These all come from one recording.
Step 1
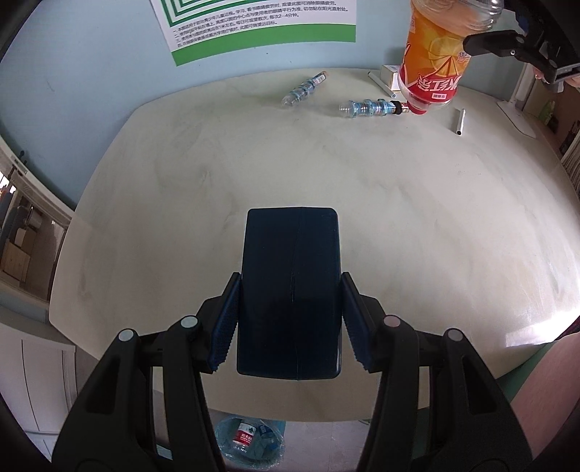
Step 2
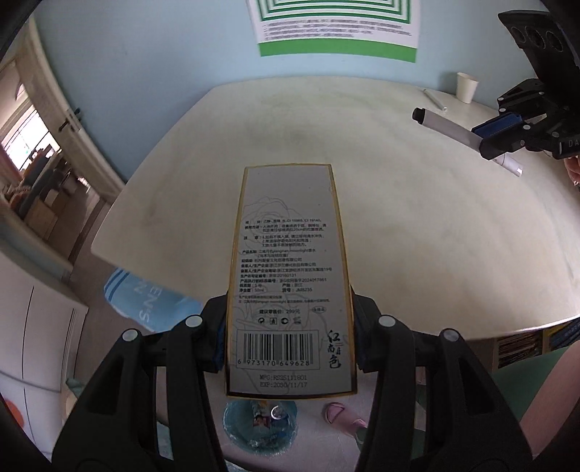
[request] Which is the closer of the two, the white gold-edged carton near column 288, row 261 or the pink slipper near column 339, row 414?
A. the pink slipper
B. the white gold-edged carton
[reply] B. the white gold-edged carton
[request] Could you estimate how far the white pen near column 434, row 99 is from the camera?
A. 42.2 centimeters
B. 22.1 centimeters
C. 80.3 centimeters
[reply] A. 42.2 centimeters
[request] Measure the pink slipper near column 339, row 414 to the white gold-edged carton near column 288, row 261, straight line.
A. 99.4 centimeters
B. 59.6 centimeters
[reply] A. 99.4 centimeters
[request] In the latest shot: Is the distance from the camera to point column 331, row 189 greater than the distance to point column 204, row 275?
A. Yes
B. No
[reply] B. No
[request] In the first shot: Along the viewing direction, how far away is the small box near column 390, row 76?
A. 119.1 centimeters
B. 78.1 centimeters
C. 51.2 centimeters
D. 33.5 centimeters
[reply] D. 33.5 centimeters
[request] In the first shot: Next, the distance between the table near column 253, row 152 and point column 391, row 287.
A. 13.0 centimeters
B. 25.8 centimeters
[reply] B. 25.8 centimeters
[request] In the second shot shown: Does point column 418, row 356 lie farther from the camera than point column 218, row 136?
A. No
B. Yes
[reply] A. No
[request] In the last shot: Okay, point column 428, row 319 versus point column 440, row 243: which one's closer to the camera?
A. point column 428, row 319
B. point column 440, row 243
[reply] A. point column 428, row 319
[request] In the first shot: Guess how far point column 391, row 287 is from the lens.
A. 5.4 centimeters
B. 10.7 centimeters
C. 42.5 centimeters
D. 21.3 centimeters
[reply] D. 21.3 centimeters
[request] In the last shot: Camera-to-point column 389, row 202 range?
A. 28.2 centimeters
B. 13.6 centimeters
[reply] A. 28.2 centimeters
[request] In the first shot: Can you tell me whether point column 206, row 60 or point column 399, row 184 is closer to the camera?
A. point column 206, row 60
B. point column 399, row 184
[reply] B. point column 399, row 184
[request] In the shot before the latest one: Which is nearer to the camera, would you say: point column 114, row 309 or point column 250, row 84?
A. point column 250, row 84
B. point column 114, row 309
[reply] B. point column 114, row 309
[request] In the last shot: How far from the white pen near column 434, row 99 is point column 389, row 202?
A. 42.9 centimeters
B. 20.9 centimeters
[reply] A. 42.9 centimeters
